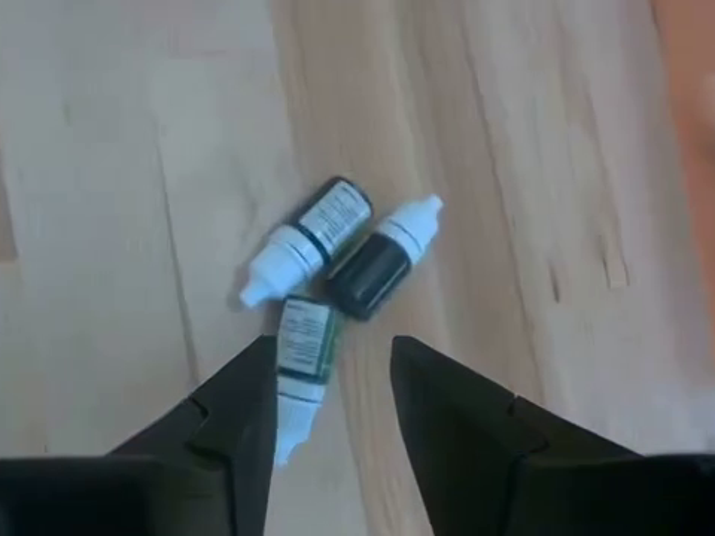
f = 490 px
The span of the vial at pixel (303, 246) from edge to edge is 0.7 inches.
The actual length of the vial at pixel (303, 246) is close to 1.9 inches.
